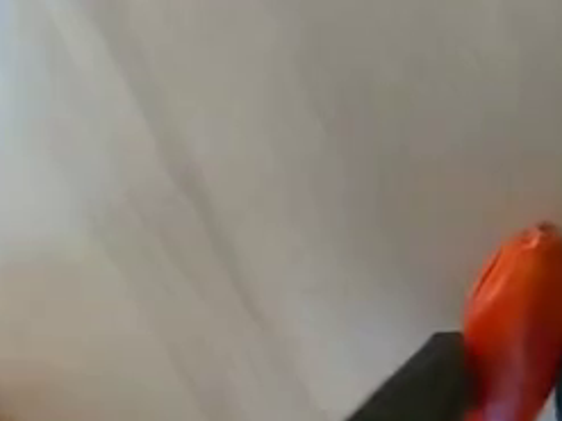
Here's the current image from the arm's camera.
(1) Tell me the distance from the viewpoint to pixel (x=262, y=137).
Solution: approx. 112 mm
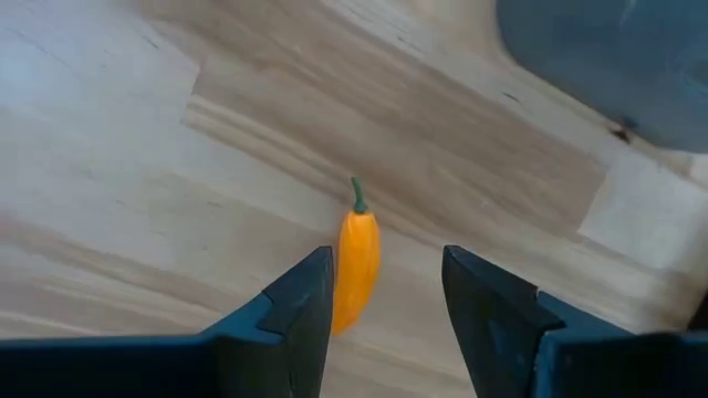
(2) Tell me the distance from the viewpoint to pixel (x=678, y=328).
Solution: approx. 184 mm
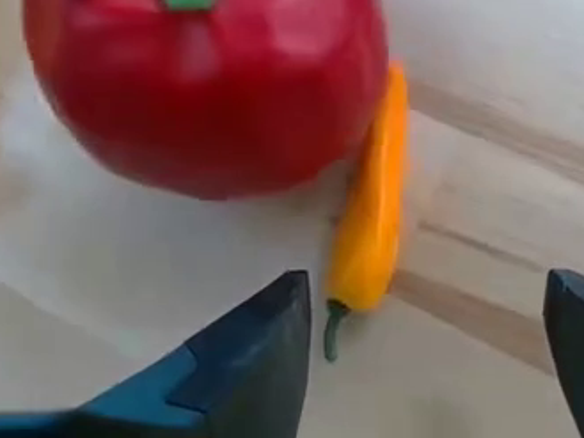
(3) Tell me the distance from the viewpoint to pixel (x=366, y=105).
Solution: approx. 112 mm
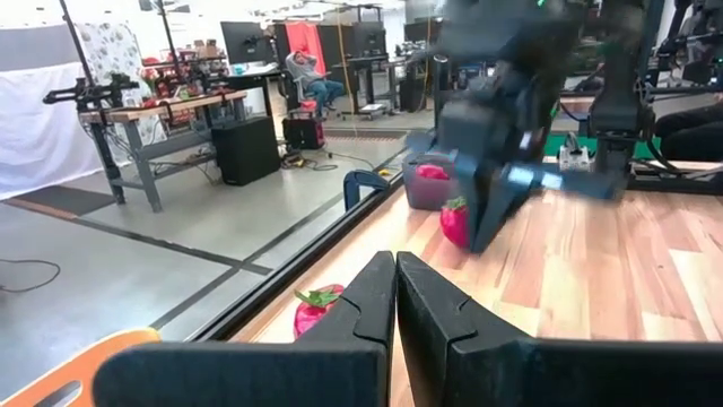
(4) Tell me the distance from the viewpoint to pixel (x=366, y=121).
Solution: approx. 6018 mm
